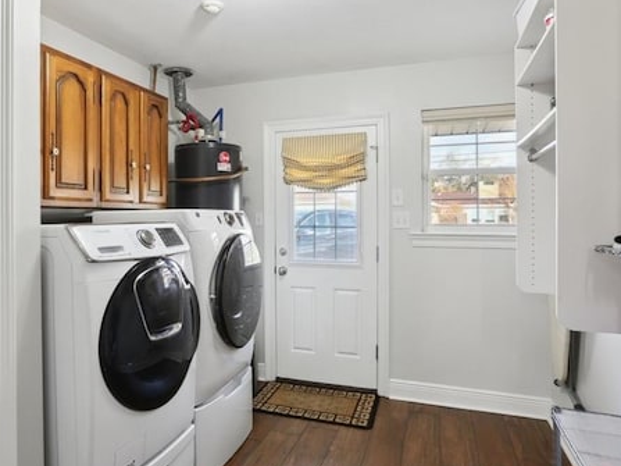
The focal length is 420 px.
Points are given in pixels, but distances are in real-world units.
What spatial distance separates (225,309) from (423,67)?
2.10 metres

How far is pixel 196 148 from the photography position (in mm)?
2711

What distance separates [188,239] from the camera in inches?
76.5

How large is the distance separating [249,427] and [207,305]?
896mm

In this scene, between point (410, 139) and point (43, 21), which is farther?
point (410, 139)

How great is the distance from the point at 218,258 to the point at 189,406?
2.28ft

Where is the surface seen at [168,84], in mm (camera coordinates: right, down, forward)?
(-1054, -1102, 2971)

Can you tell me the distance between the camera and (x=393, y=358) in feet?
9.89

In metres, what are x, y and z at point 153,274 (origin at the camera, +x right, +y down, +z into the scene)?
(-0.60, 0.16, 1.53)

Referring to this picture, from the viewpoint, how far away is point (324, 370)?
3.14 metres

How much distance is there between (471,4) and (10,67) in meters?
2.03

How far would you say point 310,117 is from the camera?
3.11 metres

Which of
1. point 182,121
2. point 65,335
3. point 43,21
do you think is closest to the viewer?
point 65,335

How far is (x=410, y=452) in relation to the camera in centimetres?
231

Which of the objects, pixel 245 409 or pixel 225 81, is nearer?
pixel 245 409

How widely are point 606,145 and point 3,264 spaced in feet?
5.49

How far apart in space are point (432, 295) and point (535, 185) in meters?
1.26

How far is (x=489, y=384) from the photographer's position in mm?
2873

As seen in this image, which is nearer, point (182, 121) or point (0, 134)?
point (0, 134)

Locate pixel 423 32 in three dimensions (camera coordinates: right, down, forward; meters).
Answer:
(0.63, -1.13, 2.41)

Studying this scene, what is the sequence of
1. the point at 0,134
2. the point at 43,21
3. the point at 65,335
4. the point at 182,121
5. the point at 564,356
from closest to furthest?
the point at 0,134
the point at 65,335
the point at 43,21
the point at 564,356
the point at 182,121

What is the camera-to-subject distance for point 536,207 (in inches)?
72.9

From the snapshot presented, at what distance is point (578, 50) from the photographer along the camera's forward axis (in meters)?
1.16
